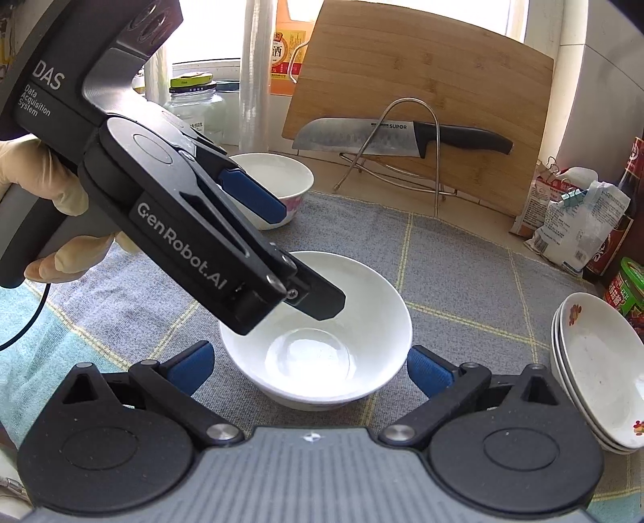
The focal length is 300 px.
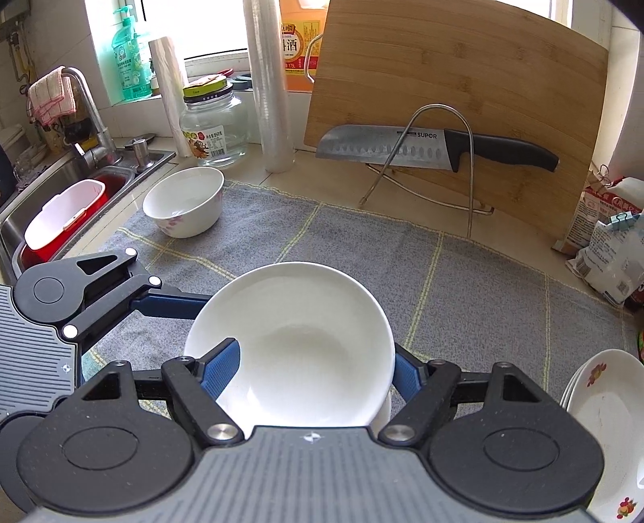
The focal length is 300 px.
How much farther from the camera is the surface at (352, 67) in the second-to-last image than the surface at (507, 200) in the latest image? 6.5 cm
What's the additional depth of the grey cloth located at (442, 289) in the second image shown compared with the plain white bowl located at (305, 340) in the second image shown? 12.5 cm
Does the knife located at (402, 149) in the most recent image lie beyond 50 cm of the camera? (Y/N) N
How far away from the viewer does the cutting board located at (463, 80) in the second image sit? 24.3 cm
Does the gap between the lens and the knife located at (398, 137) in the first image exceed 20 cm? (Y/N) Y
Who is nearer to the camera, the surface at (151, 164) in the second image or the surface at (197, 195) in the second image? the surface at (197, 195) in the second image
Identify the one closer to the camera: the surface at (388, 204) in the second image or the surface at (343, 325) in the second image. the surface at (343, 325) in the second image
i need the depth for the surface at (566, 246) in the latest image 29.0 cm
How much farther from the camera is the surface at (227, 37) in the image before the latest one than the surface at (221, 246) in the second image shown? 19.1 cm
